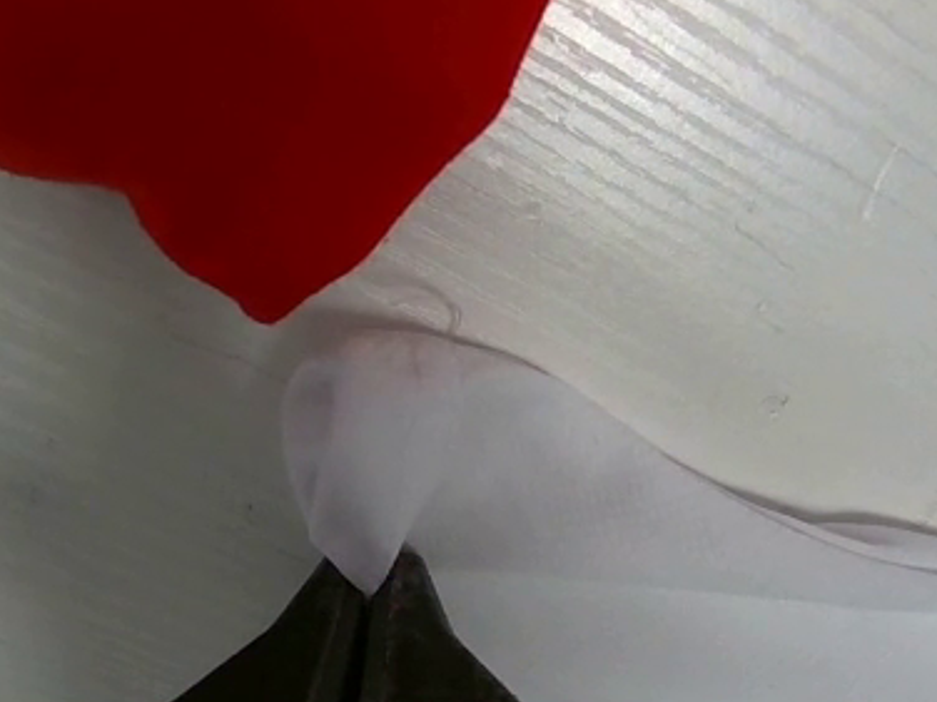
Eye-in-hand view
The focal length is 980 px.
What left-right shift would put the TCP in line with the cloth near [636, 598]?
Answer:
1.7 inches right, approximately.
